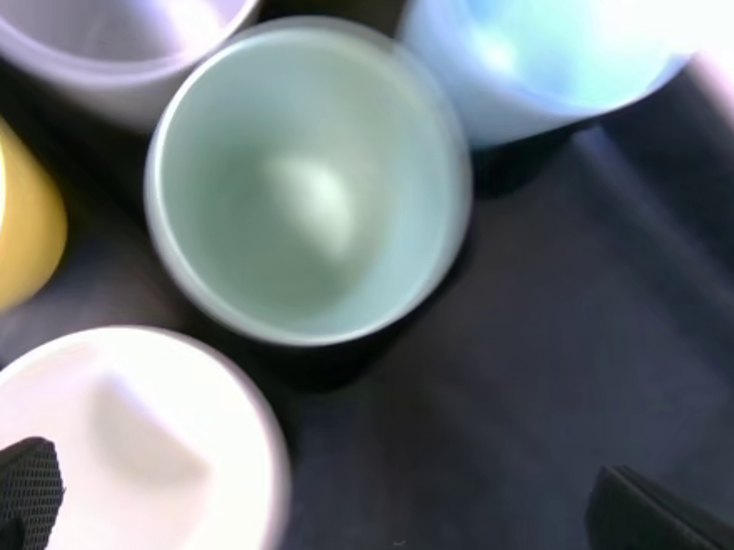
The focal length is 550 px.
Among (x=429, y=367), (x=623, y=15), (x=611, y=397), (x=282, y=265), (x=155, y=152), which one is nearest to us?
(x=155, y=152)

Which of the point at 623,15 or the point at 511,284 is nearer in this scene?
the point at 623,15

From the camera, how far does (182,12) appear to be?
0.700ft

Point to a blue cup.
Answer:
(542, 52)

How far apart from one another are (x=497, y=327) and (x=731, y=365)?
0.122 m

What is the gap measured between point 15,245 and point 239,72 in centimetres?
7.1

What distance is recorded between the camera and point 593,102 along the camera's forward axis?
15.6cm

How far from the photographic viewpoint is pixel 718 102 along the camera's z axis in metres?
0.217

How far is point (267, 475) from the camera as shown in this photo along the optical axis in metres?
0.127

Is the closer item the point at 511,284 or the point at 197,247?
the point at 197,247

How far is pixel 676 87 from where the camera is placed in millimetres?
221

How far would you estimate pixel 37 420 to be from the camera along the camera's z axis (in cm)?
12.8

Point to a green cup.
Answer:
(309,177)

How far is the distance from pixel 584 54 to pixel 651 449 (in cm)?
18.8

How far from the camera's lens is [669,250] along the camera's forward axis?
26.5 centimetres

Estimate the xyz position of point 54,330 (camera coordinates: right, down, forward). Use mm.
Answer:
(-119, 21, 197)

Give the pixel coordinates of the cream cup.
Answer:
[117, 444]

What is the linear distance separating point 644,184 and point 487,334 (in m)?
0.100

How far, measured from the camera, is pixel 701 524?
7.9 cm

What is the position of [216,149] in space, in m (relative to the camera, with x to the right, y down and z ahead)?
(-0.044, -0.037, 0.157)
